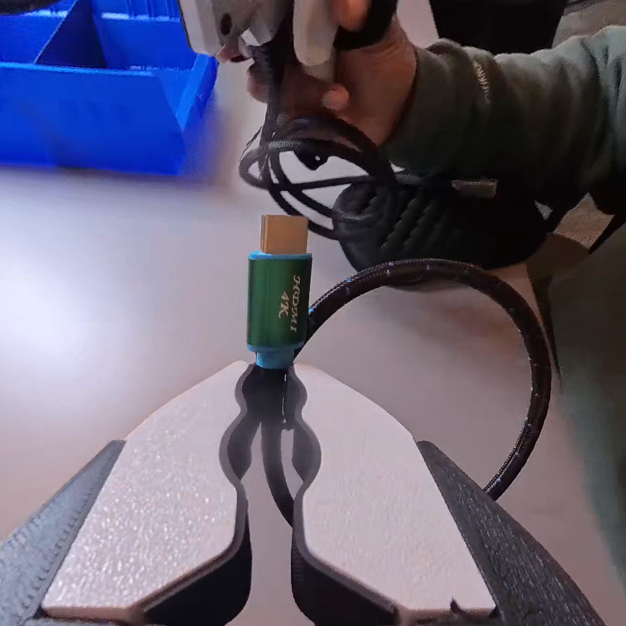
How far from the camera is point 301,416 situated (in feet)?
0.333

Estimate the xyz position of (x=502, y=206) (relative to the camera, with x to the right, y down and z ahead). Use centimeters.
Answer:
(16.2, -8.6, 44.2)

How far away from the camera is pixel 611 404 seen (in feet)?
1.039

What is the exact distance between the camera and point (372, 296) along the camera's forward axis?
15.97 inches

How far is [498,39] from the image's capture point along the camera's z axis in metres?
1.010

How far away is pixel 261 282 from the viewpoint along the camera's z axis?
124 millimetres

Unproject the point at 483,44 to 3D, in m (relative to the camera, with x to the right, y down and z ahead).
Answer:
(0.311, -0.488, 1.009)

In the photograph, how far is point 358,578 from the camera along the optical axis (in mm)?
62

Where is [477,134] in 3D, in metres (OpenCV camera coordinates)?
(0.120, -0.128, 0.389)

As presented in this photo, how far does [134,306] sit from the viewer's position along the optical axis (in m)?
0.383

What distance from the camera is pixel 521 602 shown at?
61mm

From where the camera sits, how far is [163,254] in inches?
16.60
